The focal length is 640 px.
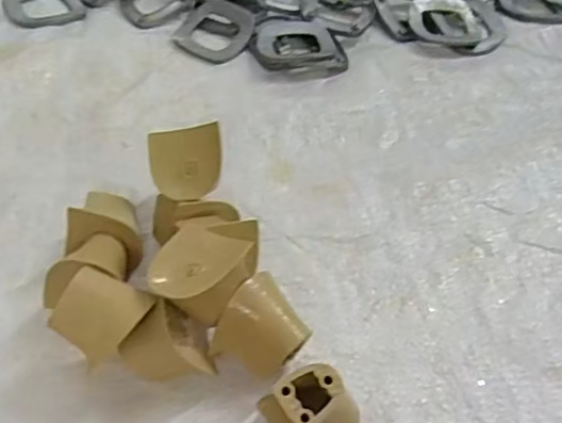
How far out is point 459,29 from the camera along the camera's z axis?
0.553 m

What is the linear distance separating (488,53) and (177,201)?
319 millimetres

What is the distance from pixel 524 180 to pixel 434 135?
72 mm

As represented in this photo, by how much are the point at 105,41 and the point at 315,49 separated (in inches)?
6.84

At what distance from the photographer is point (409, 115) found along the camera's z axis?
0.489 metres

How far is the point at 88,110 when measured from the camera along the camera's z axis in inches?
18.92

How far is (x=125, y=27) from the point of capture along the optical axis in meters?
0.548

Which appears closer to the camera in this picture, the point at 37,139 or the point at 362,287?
the point at 362,287

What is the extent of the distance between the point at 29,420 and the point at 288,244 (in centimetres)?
17.7

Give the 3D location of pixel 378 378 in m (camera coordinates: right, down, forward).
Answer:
(0.053, 0.091, 0.348)

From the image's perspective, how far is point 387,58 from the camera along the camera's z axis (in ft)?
1.744

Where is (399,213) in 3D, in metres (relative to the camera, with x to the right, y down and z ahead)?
(0.079, 0.001, 0.424)

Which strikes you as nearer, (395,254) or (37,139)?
(395,254)

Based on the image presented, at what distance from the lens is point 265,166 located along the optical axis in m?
0.451

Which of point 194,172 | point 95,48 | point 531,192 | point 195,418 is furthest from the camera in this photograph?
point 95,48

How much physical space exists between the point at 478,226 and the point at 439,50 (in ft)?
0.635

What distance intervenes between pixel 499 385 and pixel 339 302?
0.326 feet

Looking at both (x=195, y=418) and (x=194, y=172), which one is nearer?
(x=195, y=418)

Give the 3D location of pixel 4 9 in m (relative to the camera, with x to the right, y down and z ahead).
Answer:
(-0.232, -0.170, 0.539)

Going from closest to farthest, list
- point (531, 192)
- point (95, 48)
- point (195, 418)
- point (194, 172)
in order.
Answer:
point (195, 418), point (194, 172), point (531, 192), point (95, 48)

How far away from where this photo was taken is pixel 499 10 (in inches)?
22.58

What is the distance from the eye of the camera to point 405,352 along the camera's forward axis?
0.359m

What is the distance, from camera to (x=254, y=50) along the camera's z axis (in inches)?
20.49
